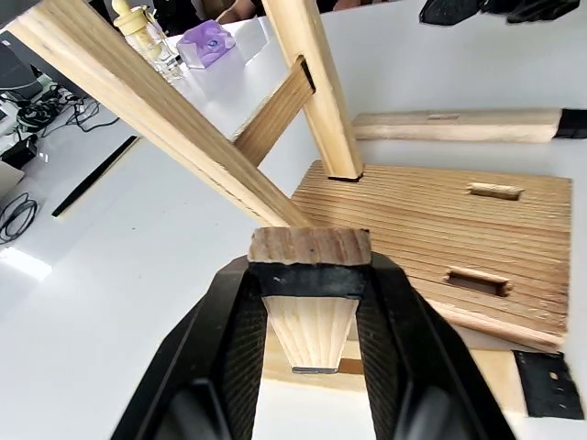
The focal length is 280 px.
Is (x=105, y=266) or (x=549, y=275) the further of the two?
(x=105, y=266)

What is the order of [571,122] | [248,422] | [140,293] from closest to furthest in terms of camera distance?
[248,422]
[571,122]
[140,293]

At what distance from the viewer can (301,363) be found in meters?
0.12

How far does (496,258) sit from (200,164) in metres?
0.21

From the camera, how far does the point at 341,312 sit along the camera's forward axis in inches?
3.51

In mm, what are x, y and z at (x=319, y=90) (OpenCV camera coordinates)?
(13, -124, 233)

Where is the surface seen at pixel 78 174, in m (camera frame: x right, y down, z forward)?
(-0.468, -0.133, 0.579)

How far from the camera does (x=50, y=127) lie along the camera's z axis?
841 mm

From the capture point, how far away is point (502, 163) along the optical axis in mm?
270

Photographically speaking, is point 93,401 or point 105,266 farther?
point 105,266

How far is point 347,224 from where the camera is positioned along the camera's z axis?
0.26 metres

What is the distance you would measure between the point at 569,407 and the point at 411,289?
16.1 cm

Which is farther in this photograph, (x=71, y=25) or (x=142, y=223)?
(x=142, y=223)

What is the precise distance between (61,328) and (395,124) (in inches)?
18.34

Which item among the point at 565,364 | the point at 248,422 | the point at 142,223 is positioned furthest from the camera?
the point at 142,223

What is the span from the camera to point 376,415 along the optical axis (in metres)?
0.07

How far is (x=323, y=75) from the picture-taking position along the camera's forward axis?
8.86 inches

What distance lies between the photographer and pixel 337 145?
0.27 meters

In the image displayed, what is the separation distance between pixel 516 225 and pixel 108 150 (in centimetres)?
72.3

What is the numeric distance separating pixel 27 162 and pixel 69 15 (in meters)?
0.91

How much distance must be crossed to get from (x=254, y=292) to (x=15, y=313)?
49.3cm

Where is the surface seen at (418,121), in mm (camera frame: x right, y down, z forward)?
(133, -135, 323)

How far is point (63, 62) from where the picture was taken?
0.11m
